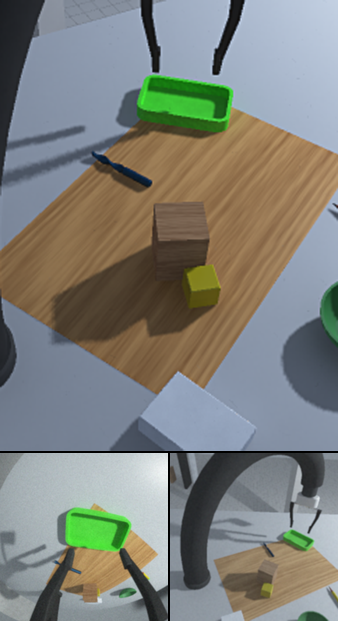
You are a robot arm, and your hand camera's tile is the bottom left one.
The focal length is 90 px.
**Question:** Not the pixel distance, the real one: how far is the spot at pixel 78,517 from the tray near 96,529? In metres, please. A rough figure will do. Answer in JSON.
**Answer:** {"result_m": 0.05}

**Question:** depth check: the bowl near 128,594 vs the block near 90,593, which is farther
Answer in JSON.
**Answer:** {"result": "bowl"}

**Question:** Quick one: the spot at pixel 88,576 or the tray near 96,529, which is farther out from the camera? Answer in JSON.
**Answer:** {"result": "spot at pixel 88,576"}

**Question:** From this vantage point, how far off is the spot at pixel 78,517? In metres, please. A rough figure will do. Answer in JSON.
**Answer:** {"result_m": 0.17}

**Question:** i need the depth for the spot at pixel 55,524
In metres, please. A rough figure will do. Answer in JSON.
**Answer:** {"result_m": 0.18}

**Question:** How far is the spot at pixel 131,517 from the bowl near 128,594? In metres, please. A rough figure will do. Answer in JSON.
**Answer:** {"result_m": 0.44}

